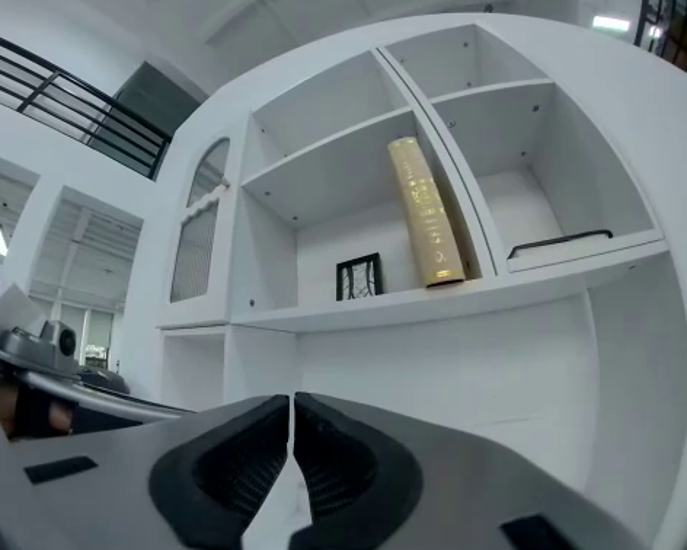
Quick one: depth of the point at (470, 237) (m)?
Around 0.26 meters.
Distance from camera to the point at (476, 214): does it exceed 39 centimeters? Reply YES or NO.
NO.
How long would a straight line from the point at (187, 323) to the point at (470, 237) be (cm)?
Around 52 centimeters.
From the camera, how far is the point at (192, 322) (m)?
Around 0.37 meters.
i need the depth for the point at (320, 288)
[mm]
Around 579 millimeters.
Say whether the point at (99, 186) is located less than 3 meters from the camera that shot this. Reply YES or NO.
YES.
